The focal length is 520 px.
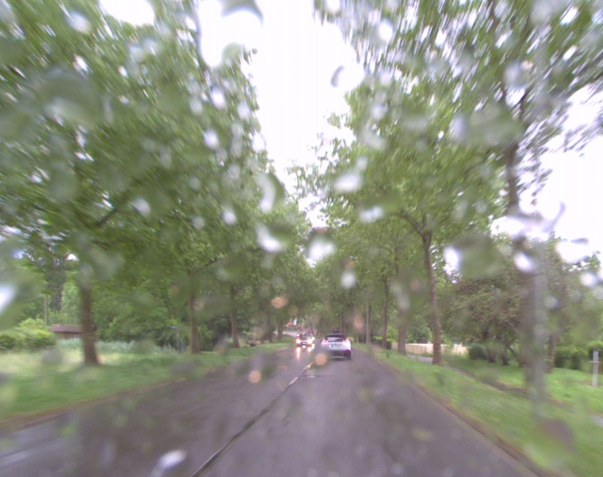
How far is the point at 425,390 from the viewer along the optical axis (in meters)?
13.3

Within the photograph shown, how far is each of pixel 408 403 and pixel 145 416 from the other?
535 cm

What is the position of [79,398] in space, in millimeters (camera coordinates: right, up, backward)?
(-4710, -3403, -11239)

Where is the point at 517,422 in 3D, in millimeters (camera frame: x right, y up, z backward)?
(3304, -2728, -7385)

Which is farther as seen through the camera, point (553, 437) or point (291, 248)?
point (291, 248)

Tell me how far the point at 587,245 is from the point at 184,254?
183 ft

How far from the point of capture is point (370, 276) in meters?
48.6

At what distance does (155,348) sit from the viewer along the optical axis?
171 feet

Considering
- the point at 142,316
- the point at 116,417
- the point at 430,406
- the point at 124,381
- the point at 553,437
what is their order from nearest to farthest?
the point at 553,437
the point at 116,417
the point at 430,406
the point at 124,381
the point at 142,316

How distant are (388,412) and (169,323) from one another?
5223 cm

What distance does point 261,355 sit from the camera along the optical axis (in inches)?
1410

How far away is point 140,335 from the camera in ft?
193

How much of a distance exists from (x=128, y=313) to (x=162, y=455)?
53134mm

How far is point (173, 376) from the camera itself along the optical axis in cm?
1693

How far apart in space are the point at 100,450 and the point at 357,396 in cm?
691

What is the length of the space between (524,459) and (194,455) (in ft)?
13.1

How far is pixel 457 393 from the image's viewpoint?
37.2 feet

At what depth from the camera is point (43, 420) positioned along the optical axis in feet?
30.7

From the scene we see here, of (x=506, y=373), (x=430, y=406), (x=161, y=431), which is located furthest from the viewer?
(x=506, y=373)

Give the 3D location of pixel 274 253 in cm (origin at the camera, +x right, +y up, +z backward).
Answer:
(-176, -117, -3812)

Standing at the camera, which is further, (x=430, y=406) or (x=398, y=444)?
(x=430, y=406)

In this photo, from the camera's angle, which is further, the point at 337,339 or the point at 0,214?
the point at 337,339

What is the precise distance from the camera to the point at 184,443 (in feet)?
23.3
